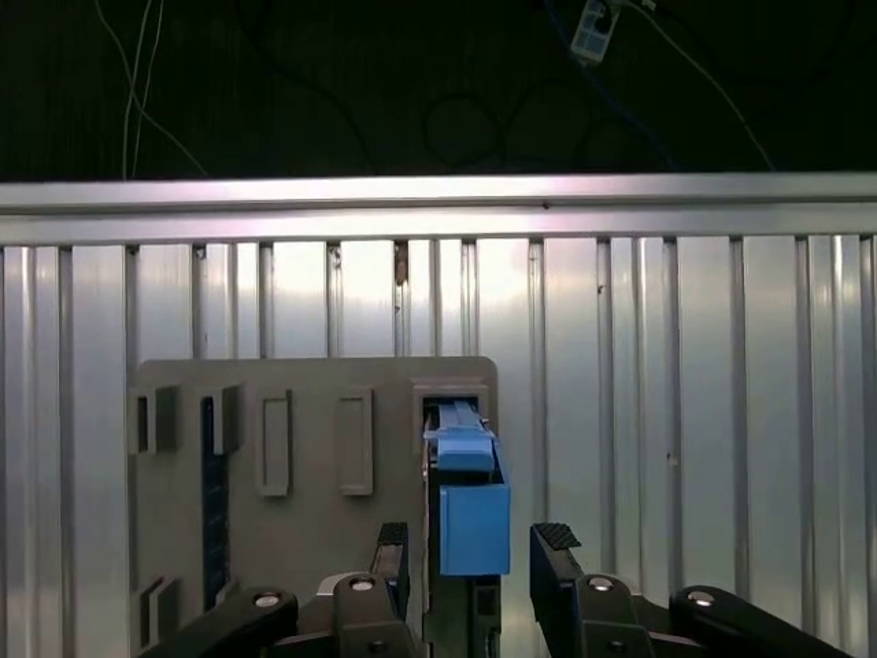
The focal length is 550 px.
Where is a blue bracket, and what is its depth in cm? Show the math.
Position in the image: (473, 506)
Edge pixels: (439, 492), (507, 484)
Size in pixels = sqrt((507 - 439)^2 + (492 - 484)^2) = 68 px
Physical size: about 2.0 cm
Distance = focal length * physical size / size in pixels = 550 * 2.0 / 68 = 16.2 cm
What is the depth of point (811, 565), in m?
0.319
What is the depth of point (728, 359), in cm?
32.0
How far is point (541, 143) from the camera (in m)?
1.150
